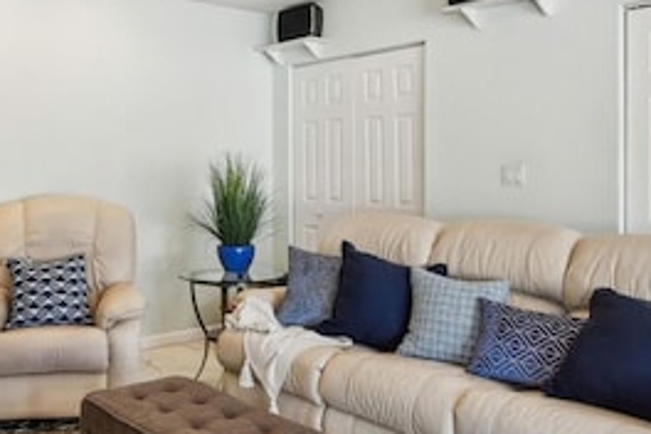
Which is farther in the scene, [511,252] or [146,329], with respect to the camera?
[146,329]

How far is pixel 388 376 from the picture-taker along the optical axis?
2709 millimetres

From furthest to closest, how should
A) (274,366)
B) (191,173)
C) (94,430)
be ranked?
(191,173) > (274,366) > (94,430)

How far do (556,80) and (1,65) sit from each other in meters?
3.06

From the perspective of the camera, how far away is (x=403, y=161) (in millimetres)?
4487

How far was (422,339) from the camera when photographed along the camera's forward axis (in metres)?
2.95

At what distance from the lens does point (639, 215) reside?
356 cm

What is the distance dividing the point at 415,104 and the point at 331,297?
1595 millimetres

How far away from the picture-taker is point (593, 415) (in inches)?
91.4

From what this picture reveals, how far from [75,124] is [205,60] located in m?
1.15

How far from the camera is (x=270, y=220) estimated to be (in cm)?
525

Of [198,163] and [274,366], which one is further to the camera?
[198,163]

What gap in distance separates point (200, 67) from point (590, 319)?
317cm

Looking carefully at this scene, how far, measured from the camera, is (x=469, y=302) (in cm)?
298

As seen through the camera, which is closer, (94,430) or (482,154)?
(94,430)

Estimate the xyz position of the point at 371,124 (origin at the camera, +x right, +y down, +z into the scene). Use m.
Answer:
(0.27, -0.62, 4.64)

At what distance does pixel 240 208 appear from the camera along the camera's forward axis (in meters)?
4.28

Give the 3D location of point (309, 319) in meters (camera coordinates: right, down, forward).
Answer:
(-0.10, 0.47, 3.31)

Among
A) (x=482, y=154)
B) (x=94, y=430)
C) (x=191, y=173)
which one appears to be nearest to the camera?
(x=94, y=430)

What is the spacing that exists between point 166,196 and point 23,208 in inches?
44.5

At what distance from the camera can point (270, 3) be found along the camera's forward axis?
16.1 ft

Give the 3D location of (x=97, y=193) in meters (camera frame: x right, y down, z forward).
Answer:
(-1.48, -0.15, 4.28)

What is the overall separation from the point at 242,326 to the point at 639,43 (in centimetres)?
228
